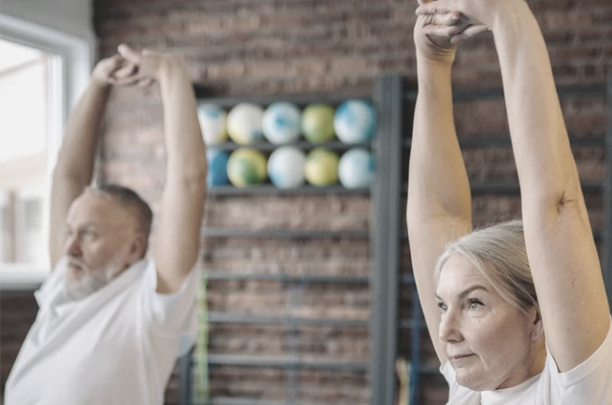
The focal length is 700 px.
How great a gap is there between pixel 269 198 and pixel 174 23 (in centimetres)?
139

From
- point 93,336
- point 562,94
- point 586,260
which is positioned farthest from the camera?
point 562,94

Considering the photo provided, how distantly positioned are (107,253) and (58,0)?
3188mm

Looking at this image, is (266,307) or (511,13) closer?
(511,13)

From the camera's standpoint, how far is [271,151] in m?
4.54

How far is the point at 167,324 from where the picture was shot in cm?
173

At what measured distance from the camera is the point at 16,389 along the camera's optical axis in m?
1.78

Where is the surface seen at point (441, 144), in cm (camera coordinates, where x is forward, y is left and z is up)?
(121, -23, 10)

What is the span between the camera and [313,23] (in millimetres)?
4547

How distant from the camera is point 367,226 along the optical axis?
14.5 ft

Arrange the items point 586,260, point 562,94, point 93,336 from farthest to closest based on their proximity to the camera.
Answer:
point 562,94 > point 93,336 > point 586,260

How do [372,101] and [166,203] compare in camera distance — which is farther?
[372,101]

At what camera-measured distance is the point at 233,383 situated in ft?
15.0

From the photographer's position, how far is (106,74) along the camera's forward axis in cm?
197

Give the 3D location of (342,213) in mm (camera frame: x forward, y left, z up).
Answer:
(4445, -234, -71)

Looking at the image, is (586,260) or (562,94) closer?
(586,260)

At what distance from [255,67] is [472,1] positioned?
12.4ft

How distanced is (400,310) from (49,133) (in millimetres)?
2570

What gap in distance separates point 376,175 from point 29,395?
277 cm

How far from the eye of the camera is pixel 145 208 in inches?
78.7

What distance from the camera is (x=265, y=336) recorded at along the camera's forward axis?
4.54m

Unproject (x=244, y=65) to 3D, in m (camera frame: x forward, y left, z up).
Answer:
(4.68, 0.41, 0.91)

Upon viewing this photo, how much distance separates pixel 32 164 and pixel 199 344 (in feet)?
5.20
